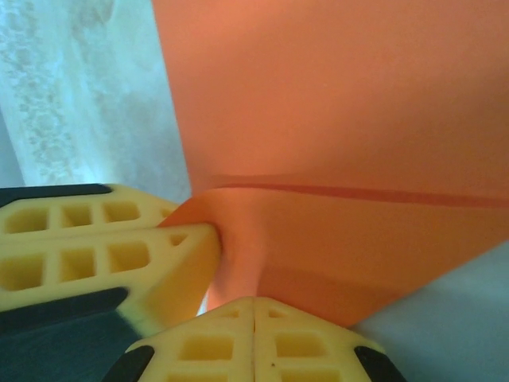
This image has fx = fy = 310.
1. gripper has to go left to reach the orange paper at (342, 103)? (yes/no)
No.
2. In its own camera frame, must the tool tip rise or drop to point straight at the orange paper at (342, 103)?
Up.
